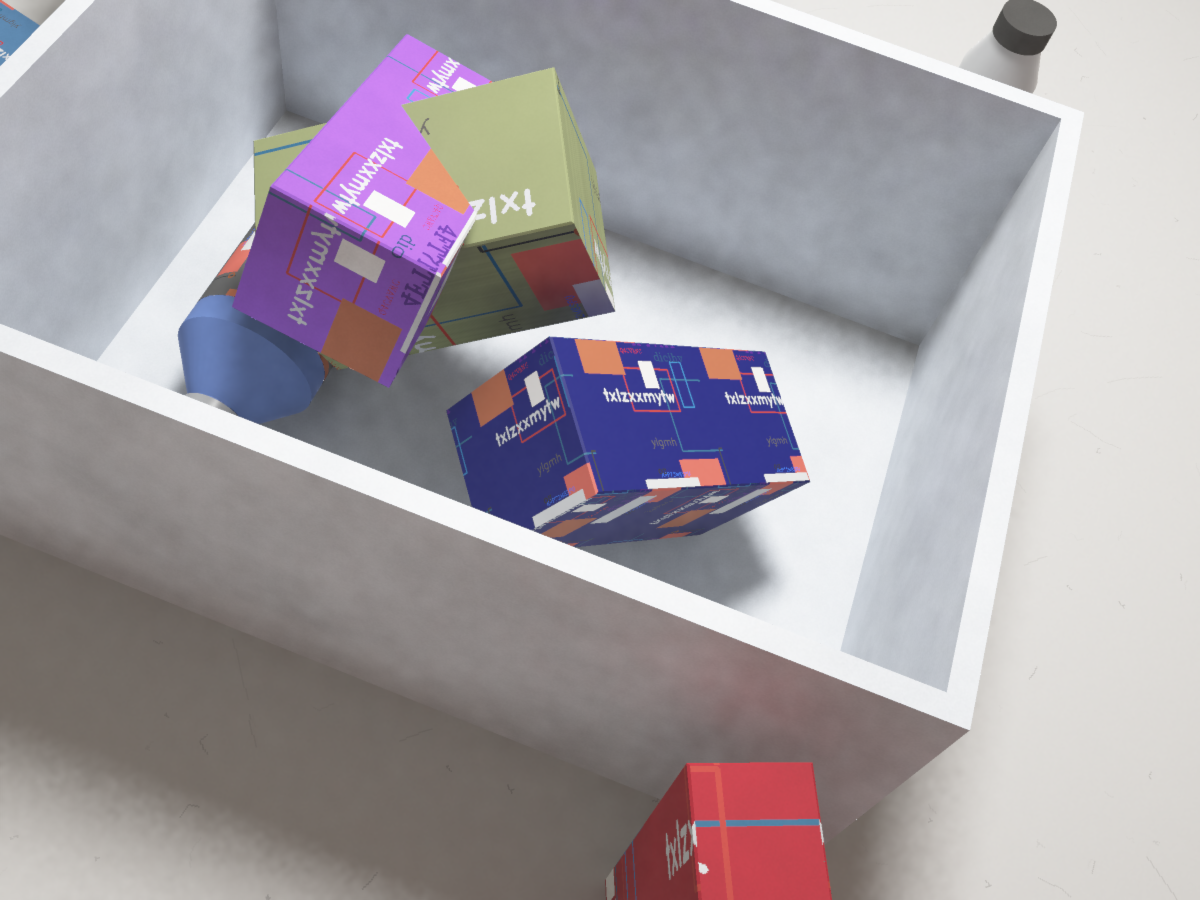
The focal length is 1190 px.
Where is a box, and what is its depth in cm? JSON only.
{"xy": [363, 223], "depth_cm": 41.9}
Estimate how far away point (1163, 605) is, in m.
0.598
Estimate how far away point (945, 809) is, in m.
0.527
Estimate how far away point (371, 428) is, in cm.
58.1
